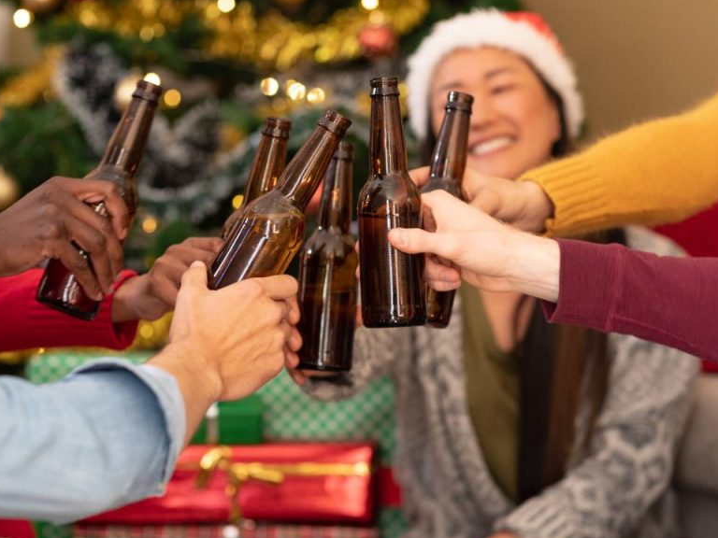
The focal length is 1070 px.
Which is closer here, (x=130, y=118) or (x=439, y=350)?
(x=130, y=118)

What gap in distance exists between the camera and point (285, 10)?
289 cm

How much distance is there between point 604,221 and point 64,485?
840mm

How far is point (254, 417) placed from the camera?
190cm

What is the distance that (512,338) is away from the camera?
175 cm

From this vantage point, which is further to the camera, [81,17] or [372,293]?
[81,17]

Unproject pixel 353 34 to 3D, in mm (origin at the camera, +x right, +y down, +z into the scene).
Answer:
(-13, -586, 2653)

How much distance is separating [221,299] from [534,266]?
310 mm

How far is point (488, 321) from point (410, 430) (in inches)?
8.9

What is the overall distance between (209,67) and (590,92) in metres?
1.13

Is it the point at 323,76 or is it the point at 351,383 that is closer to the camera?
the point at 351,383

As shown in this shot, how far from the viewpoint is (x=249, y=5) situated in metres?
2.78

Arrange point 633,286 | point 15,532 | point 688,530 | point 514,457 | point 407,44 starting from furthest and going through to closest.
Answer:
point 407,44, point 688,530, point 514,457, point 15,532, point 633,286

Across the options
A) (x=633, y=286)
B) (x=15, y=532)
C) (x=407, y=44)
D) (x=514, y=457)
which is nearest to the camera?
(x=633, y=286)

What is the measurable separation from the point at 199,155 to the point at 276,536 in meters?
1.09

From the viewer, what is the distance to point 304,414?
1.95 m

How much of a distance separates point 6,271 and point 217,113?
167 centimetres

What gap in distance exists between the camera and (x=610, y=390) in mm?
1685

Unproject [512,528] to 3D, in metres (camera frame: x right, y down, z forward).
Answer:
(0.22, 0.38, 1.57)

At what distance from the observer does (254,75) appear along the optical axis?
118 inches

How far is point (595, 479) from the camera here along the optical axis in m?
1.61

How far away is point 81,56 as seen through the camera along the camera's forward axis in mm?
2651

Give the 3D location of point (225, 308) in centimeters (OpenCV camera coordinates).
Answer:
(-11, 3, 89)
